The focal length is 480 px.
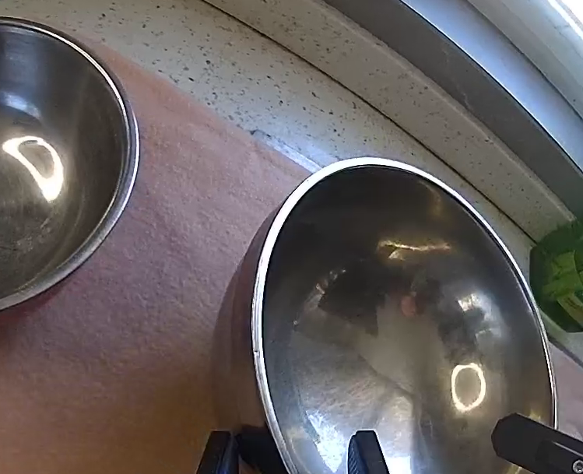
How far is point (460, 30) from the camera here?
336mm

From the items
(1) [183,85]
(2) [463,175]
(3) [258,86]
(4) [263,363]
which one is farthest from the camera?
(2) [463,175]

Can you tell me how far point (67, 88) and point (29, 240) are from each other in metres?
0.054

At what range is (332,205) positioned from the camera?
157 millimetres

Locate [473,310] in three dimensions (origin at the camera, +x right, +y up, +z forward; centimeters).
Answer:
(7.6, -2.9, 18.7)

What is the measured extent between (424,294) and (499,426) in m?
0.060

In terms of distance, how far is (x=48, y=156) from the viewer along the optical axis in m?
0.155

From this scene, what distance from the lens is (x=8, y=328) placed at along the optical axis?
0.146 meters

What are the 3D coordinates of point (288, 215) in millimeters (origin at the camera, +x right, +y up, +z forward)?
(-1, 6, 134)

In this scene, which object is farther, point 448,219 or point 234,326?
point 448,219

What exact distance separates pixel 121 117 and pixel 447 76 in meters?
0.275

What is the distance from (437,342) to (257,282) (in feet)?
0.329

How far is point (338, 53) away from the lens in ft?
1.107

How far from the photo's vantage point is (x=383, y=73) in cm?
34.1

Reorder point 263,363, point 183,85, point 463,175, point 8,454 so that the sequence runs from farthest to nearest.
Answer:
point 463,175
point 183,85
point 8,454
point 263,363

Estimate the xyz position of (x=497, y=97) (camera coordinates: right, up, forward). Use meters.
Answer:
(0.158, 0.114, 0.340)

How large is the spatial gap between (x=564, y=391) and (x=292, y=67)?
0.314 metres

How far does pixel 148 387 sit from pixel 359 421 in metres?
0.077

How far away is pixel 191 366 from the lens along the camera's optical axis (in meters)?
0.175

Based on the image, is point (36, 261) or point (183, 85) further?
point (183, 85)

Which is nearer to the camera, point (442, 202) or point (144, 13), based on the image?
point (442, 202)

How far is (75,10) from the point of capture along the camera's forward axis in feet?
0.872

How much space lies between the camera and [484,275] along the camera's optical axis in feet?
0.614
